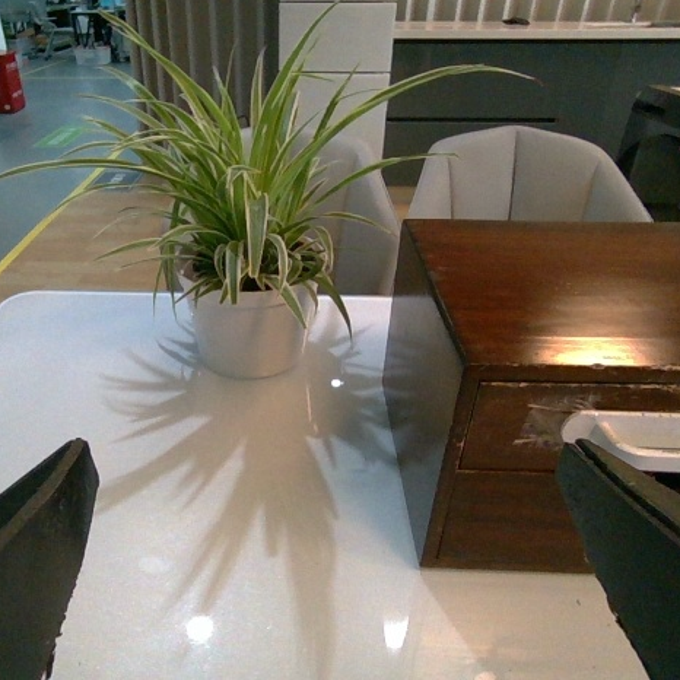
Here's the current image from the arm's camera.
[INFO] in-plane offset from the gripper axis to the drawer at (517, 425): 0.156 m to the right, 0.172 m down.
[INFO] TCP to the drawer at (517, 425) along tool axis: 0.226 m.
